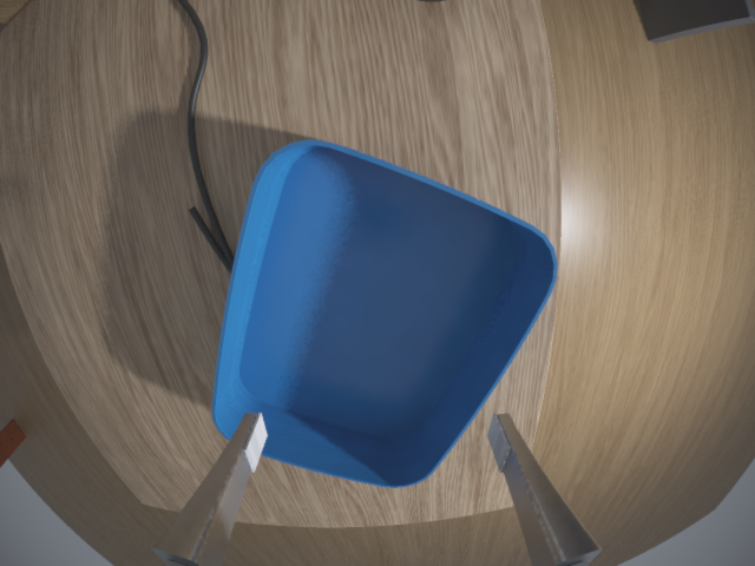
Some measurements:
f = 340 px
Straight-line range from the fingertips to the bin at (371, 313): 166 millimetres.
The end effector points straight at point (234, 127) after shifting 111 millimetres to the left and 127 millimetres up.
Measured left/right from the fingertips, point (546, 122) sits 135 millimetres to the right.
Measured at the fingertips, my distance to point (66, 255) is 381 millimetres.
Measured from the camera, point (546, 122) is 228 millimetres away.
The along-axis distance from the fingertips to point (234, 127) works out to 163 millimetres.
